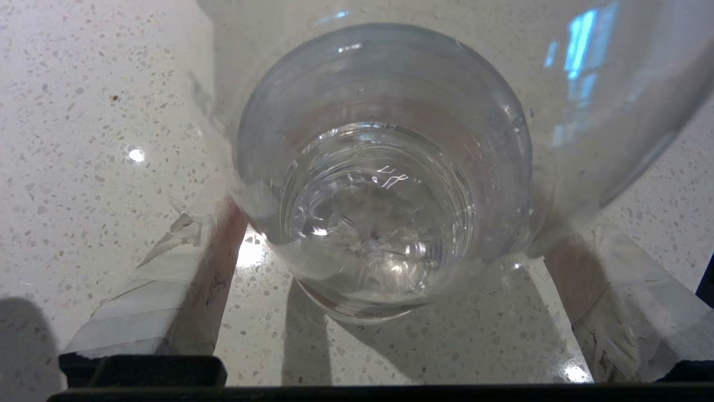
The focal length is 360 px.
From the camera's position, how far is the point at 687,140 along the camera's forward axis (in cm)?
22.1

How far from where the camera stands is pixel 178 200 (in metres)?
0.185

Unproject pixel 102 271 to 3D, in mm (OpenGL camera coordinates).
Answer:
(-126, -33, -171)

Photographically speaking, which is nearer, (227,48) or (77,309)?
(77,309)

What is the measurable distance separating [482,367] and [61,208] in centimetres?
22.3

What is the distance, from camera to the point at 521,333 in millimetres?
177

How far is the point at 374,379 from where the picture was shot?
16.4cm

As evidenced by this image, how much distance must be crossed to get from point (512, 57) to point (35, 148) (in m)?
0.270

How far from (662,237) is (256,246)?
0.724ft

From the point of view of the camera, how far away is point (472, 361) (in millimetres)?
171

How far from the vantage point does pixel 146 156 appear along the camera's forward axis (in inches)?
7.54

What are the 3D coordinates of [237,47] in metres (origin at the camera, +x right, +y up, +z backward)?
(-0.074, 0.091, -0.210)

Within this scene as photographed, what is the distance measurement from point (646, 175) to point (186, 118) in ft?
0.881

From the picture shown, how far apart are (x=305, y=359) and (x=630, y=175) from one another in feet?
0.667

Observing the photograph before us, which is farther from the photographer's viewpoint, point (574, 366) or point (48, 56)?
point (48, 56)

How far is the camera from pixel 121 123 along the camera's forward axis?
0.646 feet

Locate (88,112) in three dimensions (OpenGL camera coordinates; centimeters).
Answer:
(-15.4, 5.0, -19.8)

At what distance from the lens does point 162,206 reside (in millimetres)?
184

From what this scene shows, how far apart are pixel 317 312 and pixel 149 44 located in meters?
0.188

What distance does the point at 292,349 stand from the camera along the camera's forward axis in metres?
0.166

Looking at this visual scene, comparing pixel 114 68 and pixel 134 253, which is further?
pixel 114 68
